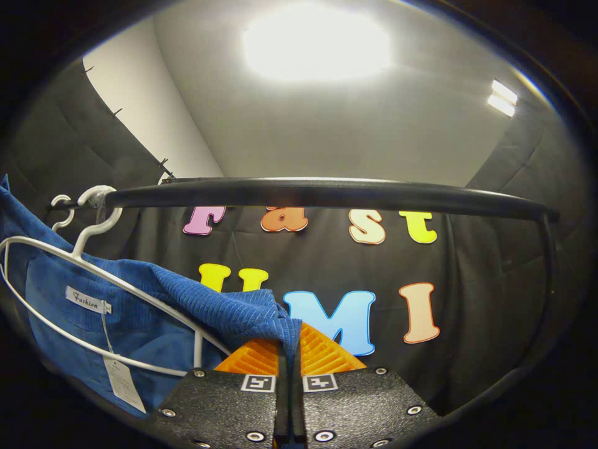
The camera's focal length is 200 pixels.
The distance between the lens and the rail at (325, 194) is 0.1 m.
Of pixel (389, 161) and pixel (311, 174), the lower depth value goes to pixel (389, 161).
Pixel (339, 188) and pixel (242, 141) differ in depth, and the closer of them is pixel (339, 188).
Depth-wise, of pixel (343, 292) and pixel (368, 156), the nearer is pixel (343, 292).
Going straight from pixel (368, 156) to the rail at (325, 194) covers 2.5 m.
The picture puts pixel (416, 168) at a depth of 2.3 m.
